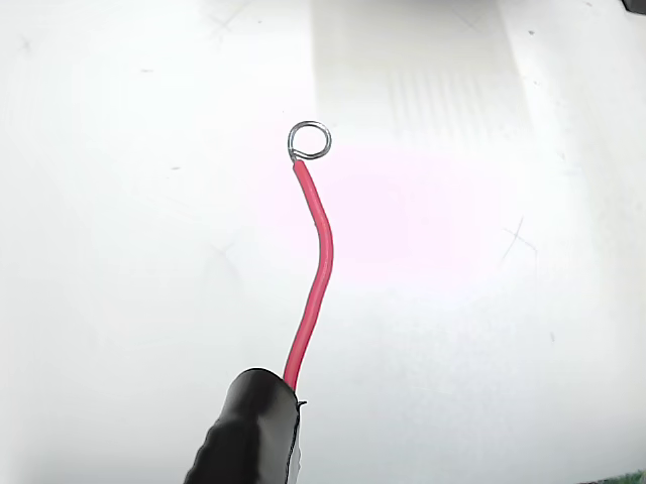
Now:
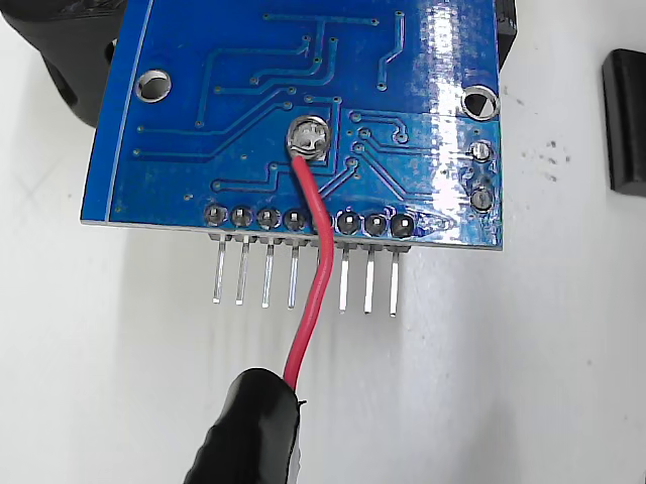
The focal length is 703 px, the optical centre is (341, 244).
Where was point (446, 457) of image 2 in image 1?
[567, 150]
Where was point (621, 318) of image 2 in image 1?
out of view
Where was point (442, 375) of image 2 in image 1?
[549, 102]
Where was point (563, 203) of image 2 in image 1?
[595, 16]
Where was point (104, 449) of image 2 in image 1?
[314, 166]
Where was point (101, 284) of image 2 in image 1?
[300, 64]
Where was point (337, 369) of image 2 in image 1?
[481, 99]
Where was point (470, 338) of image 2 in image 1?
[561, 82]
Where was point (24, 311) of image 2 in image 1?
[234, 87]
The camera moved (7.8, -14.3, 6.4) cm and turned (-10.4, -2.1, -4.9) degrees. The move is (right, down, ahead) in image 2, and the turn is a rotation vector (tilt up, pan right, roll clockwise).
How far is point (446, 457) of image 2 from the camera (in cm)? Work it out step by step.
Same point in image 1: (567, 150)
Lens distortion: too large to triangulate
Depth ≈ 19.6 cm
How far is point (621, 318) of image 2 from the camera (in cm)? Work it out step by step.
Same point in image 1: out of view, so can't triangulate
Depth ≈ 20.6 cm
